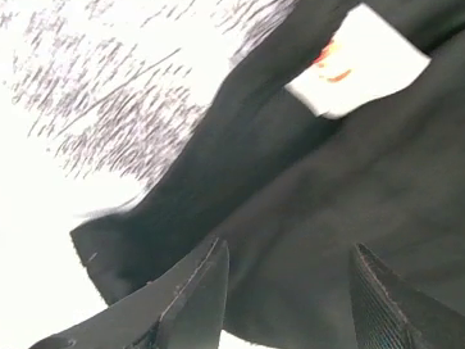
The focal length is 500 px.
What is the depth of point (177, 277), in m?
0.110
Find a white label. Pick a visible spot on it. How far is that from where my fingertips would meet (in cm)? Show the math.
Where the fingertips would meet: at (283, 251), depth ≈ 14.9 cm
White label: at (368, 63), depth ≈ 13.9 cm
Forward = object depth - fingertip depth = 13.9 - 14.9 = -1.0 cm
Right of the fingertips ≈ 2.4 cm
Down from the fingertips ≈ -5.3 cm
Straight-line distance = √(forward² + right² + down²) = √((-1.0)² + 2.4² + (-5.3)²) = 5.9 cm
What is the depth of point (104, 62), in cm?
13.8
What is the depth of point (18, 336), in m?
0.204
